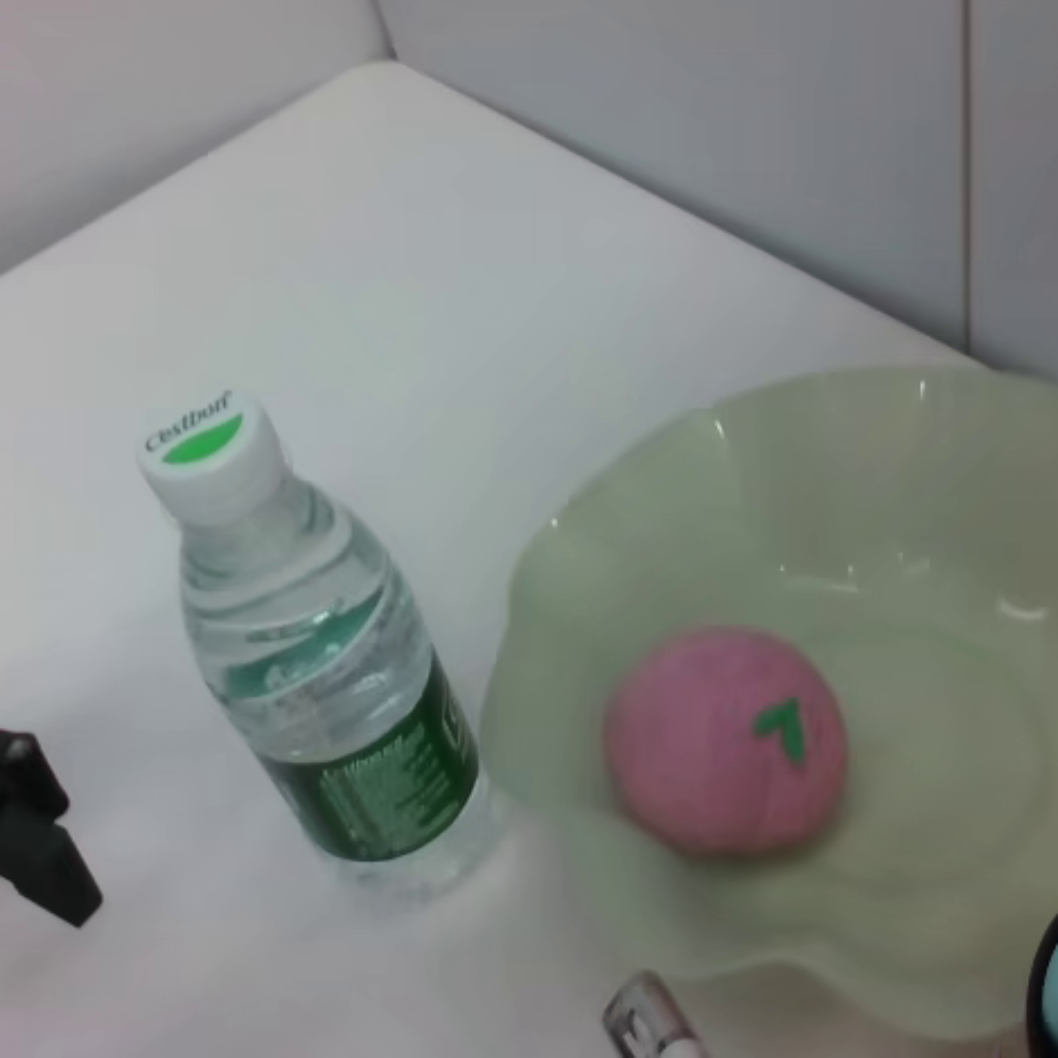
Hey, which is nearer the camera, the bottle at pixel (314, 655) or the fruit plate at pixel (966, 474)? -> bottle
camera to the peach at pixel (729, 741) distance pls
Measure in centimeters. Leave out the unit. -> 36.6
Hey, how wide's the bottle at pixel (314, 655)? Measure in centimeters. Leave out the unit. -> 5.8
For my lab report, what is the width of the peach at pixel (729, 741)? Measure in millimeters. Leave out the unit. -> 66
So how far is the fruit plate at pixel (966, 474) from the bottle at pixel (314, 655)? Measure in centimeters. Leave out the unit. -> 21.9
